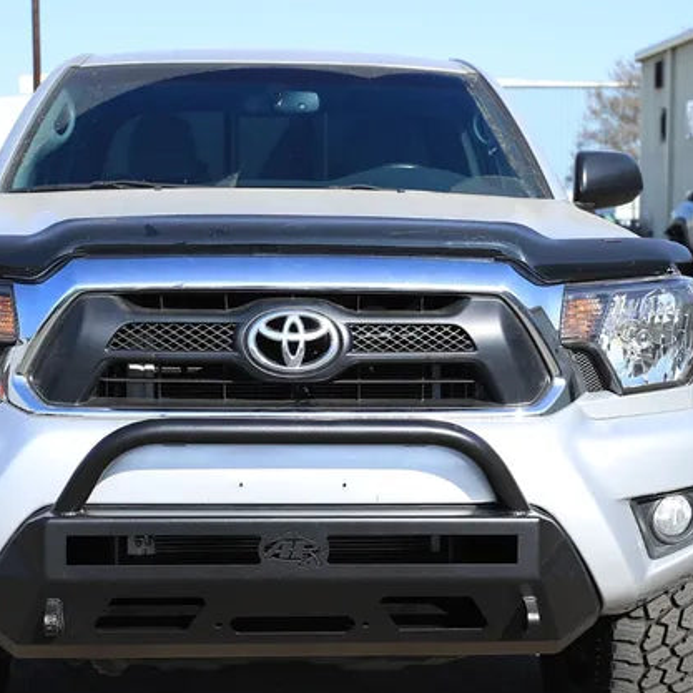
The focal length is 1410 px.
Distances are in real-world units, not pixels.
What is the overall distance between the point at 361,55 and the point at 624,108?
54.2 metres

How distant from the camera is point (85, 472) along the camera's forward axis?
2.66 meters

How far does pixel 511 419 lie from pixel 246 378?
53 cm

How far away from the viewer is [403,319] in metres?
2.82

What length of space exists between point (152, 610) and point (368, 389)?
2.02ft

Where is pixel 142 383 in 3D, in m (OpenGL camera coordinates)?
(-0.41, -0.07, -2.80)

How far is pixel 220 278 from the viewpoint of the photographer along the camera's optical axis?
278 centimetres

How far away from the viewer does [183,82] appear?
454 centimetres

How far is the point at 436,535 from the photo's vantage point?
2.74 metres

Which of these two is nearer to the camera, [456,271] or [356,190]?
[456,271]

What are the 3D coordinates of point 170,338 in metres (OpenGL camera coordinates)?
(-0.35, 0.02, -2.80)

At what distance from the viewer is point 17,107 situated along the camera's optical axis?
45.4 m

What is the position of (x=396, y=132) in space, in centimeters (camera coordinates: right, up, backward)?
(16, 67, -444)

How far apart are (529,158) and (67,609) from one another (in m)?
2.21

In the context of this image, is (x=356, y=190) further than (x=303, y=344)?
Yes

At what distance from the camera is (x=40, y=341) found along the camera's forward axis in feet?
9.15

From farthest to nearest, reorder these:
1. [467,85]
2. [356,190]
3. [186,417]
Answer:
1. [467,85]
2. [356,190]
3. [186,417]

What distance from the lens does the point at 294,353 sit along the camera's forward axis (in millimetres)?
2773

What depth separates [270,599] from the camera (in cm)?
274

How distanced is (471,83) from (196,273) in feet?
7.17

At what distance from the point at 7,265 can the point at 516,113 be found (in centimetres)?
225

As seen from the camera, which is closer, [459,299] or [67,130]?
[459,299]

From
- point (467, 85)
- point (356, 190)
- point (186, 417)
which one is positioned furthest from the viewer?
point (467, 85)
